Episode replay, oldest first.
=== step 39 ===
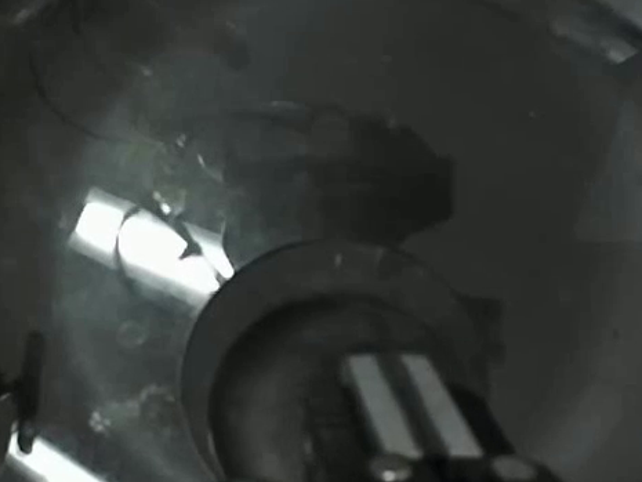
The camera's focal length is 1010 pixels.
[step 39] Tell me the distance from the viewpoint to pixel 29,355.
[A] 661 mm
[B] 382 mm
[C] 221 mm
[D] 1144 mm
[C]

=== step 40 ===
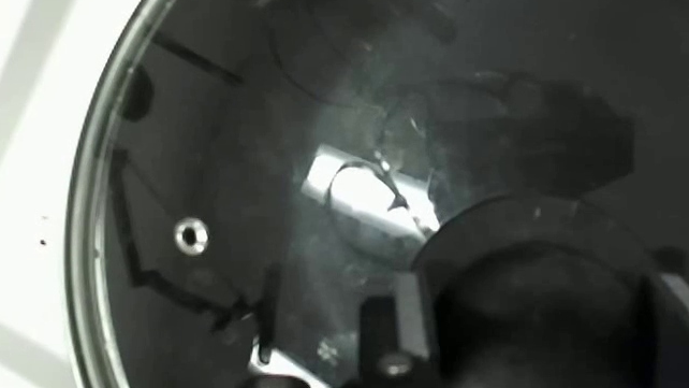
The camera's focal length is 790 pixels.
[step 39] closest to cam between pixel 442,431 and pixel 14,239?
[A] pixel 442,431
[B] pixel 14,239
[A]

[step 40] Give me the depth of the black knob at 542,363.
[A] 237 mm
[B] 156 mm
[B]

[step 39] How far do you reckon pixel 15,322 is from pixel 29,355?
8 mm

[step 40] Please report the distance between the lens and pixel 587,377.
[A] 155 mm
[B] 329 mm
[A]

